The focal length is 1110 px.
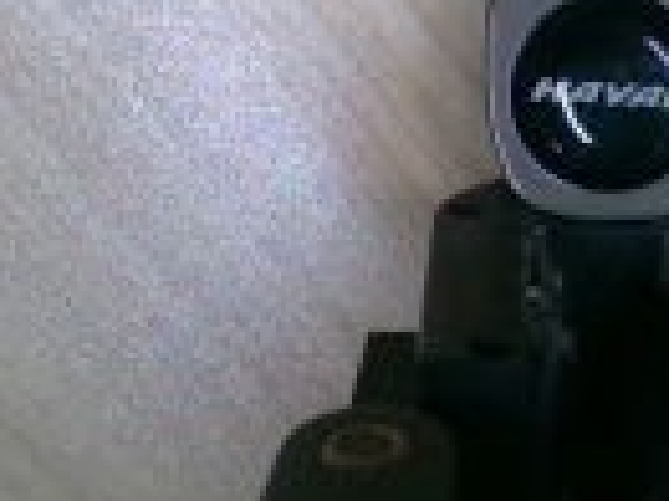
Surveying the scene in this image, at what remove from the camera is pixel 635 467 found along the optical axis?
0.279 ft

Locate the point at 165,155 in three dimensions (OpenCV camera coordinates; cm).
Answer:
(-1.5, -0.9, 10.8)

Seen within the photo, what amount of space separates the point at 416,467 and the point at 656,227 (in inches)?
1.04

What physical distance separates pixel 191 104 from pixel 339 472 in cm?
4.8

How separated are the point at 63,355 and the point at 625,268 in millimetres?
60

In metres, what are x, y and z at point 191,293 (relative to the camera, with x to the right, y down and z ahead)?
(-0.013, 0.004, 0.112)

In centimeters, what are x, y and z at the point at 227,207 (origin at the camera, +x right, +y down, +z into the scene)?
(-1.0, -0.4, 10.9)

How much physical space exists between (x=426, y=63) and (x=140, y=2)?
0.026m

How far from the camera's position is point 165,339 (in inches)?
4.49

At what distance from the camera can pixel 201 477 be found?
0.119 meters

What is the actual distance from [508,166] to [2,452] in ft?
0.223

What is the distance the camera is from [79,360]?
0.381ft

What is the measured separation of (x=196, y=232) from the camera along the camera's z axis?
0.361ft

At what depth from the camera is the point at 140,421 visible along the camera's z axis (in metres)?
0.117

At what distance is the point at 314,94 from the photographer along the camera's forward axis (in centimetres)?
10.4

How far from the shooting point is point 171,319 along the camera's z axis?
11.3 cm

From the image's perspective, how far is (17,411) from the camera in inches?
4.68
